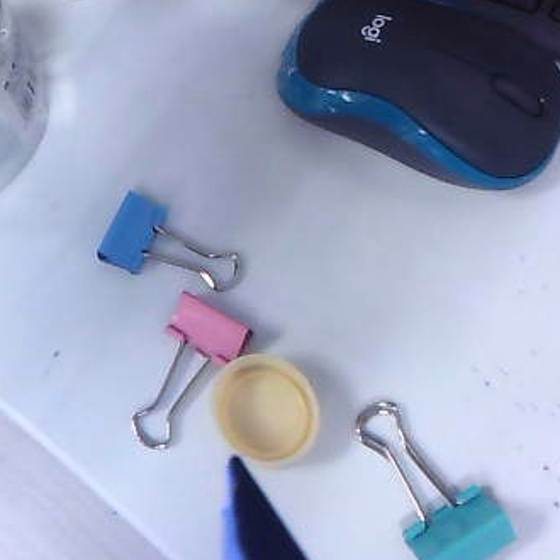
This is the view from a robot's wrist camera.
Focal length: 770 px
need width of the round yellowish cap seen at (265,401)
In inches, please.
1.2
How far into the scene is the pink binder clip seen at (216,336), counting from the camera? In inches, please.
9.8
